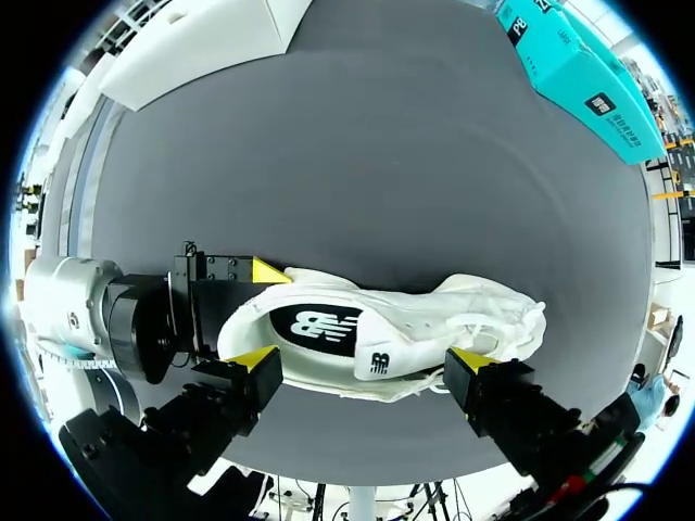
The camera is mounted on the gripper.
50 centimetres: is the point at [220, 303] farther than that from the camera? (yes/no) no
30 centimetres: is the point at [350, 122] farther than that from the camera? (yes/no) no
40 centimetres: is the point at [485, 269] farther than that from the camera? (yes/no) no
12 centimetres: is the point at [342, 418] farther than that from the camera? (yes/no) yes
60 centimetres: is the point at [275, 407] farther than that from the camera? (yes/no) no
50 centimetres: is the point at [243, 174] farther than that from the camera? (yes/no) no
